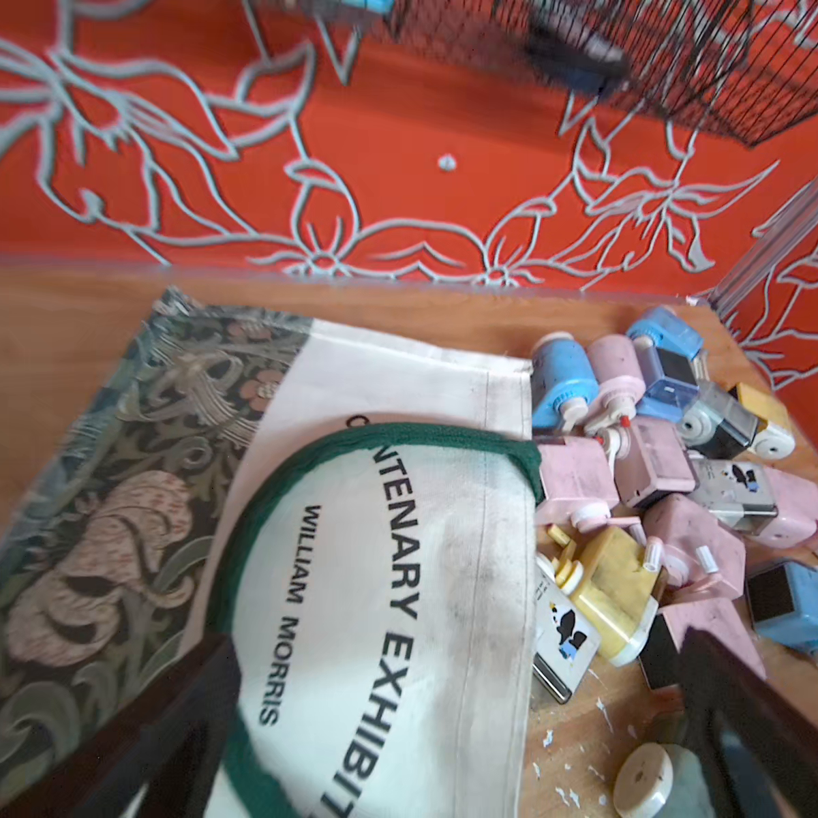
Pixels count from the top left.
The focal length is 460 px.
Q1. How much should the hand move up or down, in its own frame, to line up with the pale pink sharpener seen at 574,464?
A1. 15.0 centimetres down

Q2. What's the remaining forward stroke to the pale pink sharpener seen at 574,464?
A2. 28.1 centimetres

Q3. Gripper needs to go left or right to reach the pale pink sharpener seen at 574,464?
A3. right

